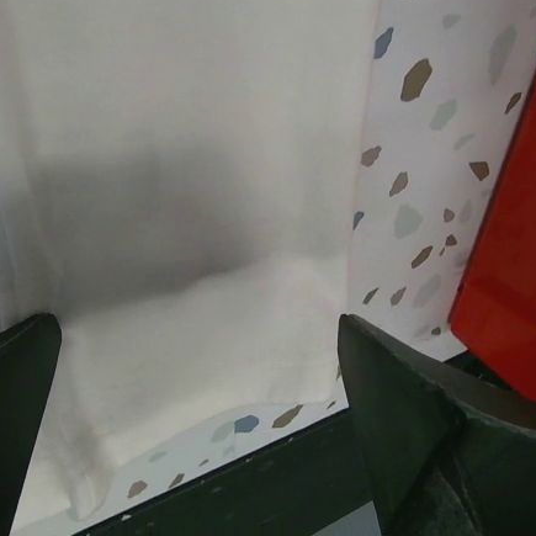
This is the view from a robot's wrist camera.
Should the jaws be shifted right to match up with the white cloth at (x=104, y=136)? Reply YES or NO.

NO

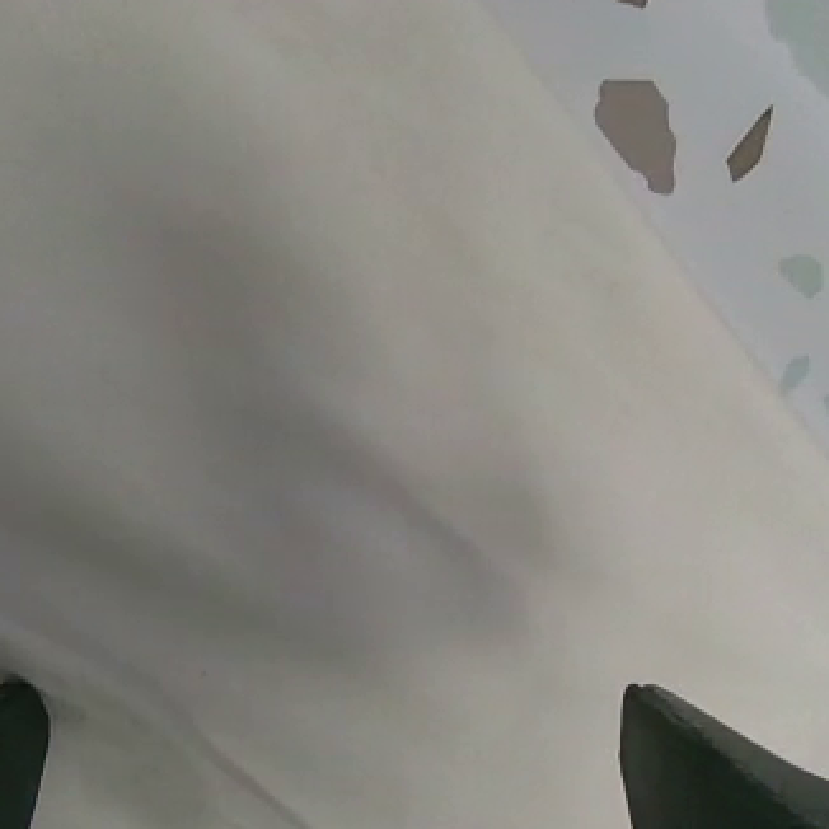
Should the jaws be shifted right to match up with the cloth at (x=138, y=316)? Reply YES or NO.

NO

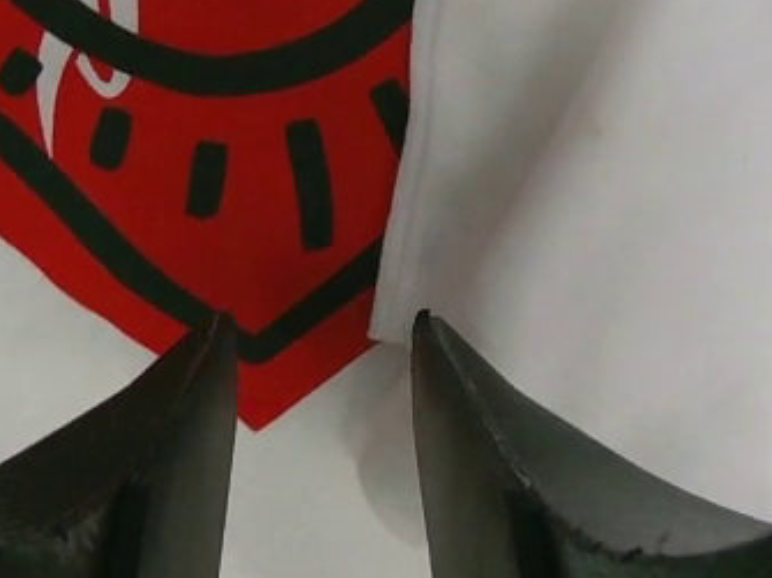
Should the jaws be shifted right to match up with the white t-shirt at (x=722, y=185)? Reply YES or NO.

YES

